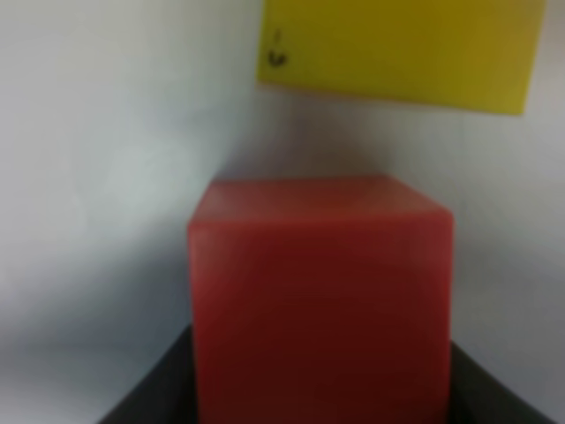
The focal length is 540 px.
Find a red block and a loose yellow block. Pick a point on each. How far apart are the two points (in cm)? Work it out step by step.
Red block: at (322, 301), depth: about 8.8 cm
Loose yellow block: at (402, 53), depth: about 7.3 cm
Gap across the image: about 3.7 cm
Depth gap = 8.8 - 7.3 = 1.5 cm
Distance = sqrt(gap across the image^2 + depth gap^2) = sqrt(3.7^2 + 1.5^2) = 4.0 cm
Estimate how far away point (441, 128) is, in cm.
11.1
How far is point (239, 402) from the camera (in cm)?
9.1
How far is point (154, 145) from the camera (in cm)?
10.8
